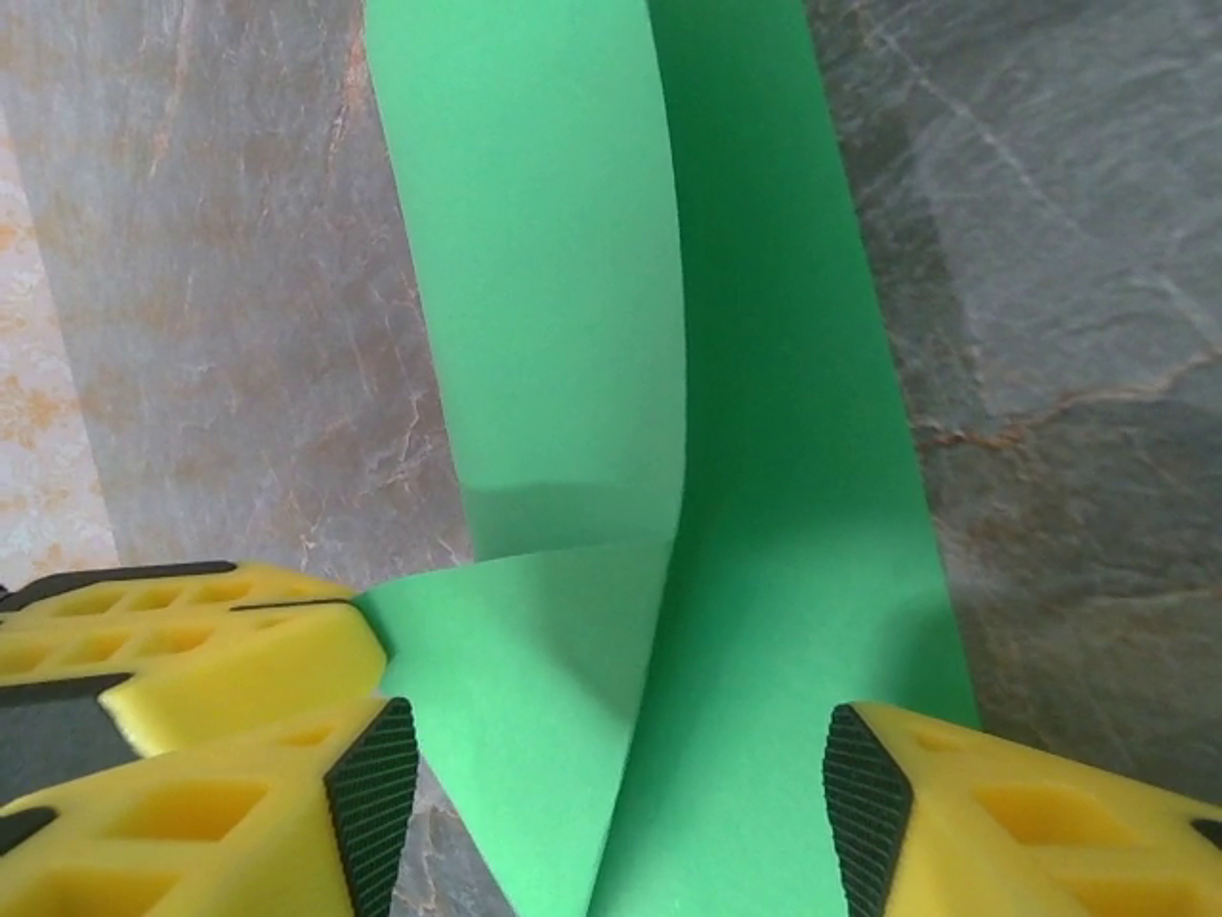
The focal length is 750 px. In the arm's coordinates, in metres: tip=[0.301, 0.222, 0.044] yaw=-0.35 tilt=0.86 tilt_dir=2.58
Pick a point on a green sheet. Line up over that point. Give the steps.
Green sheet: pixel (537, 115)
Going straight down, the gripper lands at: (751, 658)
Gap right in the image ≈ -0.047 m
Gap up in the image ≈ 0.079 m
Image right, in the arm's axes = (cos(yaw), sin(yaw)) = (cos(-0.35), sin(-0.35)) = (0.939, -0.343)
Image up, in the arm's axes = (-sin(yaw), cos(yaw)) = (0.343, 0.939)
Move = gap right · image right + gap up · image up = -0.047 · (0.939, -0.343) + 0.079 · (0.343, 0.939) = (-0.017, 0.090) m
New position = tip + move = (0.301, 0.222) + (-0.017, 0.090) = (0.284, 0.312) m
Distance to move = √((-0.017)² + 0.090²) = 0.092 m
Already lined up (within 0.02 m)? 0.092 ≥ 0.02, so no
